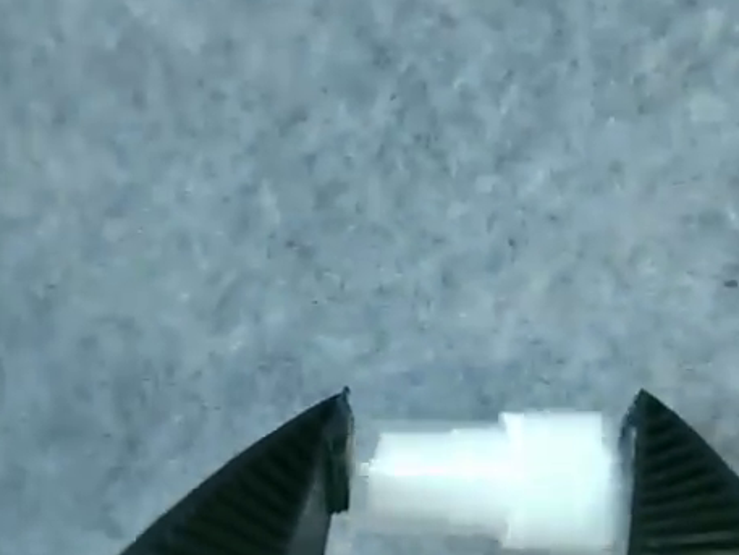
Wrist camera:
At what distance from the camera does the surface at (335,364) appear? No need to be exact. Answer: 6 in
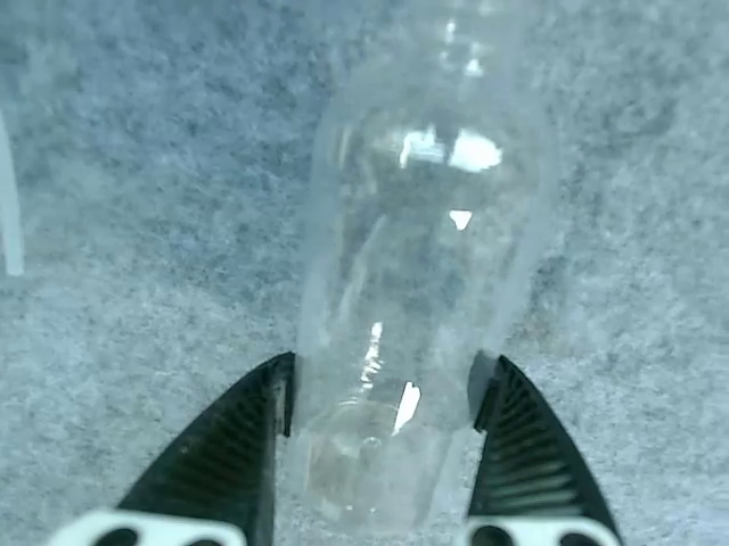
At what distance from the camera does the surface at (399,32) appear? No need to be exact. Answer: 4 in
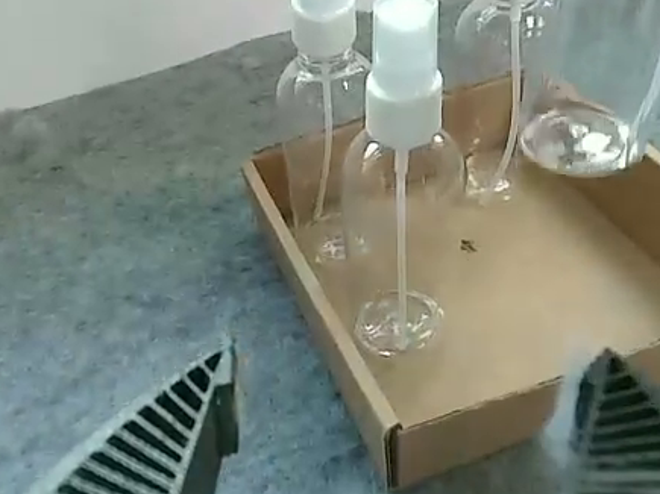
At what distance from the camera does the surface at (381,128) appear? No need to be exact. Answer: 8 in
